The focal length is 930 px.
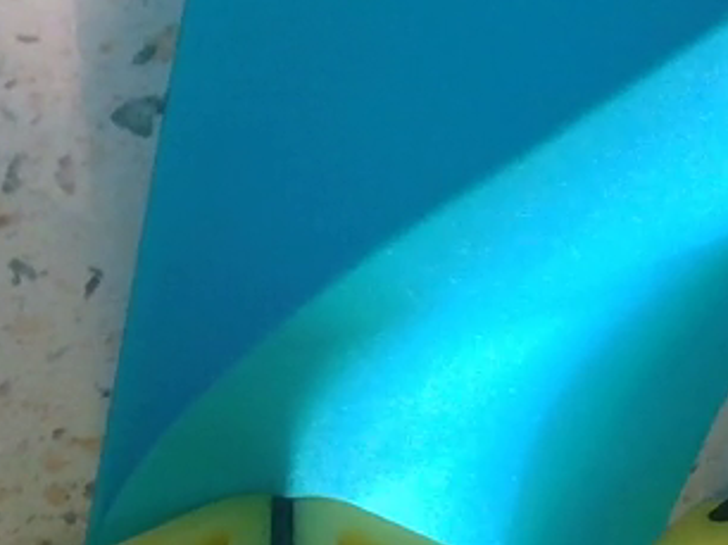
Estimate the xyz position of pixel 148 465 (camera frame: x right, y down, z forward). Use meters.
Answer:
(-0.019, 0.017, 0.080)

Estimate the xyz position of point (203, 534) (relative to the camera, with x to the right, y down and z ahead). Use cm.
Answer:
(-1.4, 2.3, 8.1)

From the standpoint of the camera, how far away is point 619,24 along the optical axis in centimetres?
8.0

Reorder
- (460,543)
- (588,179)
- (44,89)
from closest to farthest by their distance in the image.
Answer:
1. (44,89)
2. (588,179)
3. (460,543)

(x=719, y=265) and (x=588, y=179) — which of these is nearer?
(x=588, y=179)

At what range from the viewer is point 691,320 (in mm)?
123

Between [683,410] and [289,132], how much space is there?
0.085 meters

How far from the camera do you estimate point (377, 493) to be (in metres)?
0.101

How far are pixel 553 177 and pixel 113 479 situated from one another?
47 mm

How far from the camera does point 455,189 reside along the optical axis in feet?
0.263

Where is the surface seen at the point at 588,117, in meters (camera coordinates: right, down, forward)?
(0.020, -0.014, 0.083)

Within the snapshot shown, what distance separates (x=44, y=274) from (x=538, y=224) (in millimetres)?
45

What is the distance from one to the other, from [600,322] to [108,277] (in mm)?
60

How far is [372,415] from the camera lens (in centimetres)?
9.4

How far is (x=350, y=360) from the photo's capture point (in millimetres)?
86

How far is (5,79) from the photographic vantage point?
0.205ft

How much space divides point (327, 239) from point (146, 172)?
0.016 m

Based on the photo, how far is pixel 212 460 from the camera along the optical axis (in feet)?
0.276

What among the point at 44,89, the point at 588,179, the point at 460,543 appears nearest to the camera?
the point at 44,89

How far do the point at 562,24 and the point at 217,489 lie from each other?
0.052m

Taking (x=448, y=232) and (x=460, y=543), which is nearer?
(x=448, y=232)

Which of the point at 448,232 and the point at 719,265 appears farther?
the point at 719,265

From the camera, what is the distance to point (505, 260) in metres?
0.090
